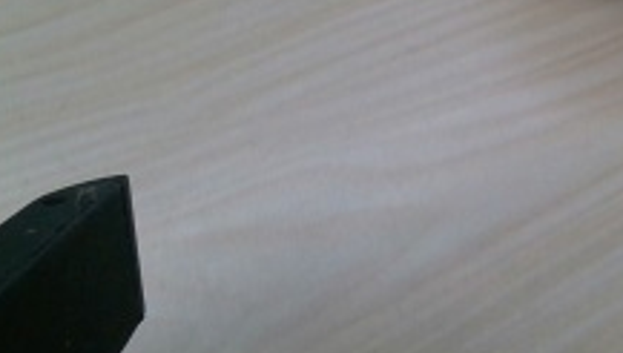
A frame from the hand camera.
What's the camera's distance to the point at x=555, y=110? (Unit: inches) Measured from the camera, the point at x=555, y=110 is 7.6 in away.
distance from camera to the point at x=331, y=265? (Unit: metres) In camera coordinates, the point at x=331, y=265 has a depth of 0.170 m.
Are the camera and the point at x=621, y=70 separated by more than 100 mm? yes
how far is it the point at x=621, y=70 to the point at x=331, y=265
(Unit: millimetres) The distance from the point at x=621, y=70 to the point at x=331, y=265 is 122 mm.
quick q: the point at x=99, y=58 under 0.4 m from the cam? yes
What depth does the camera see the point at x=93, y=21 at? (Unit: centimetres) From the viewpoint of this photo, the point at x=93, y=21 is 21.6 cm away.
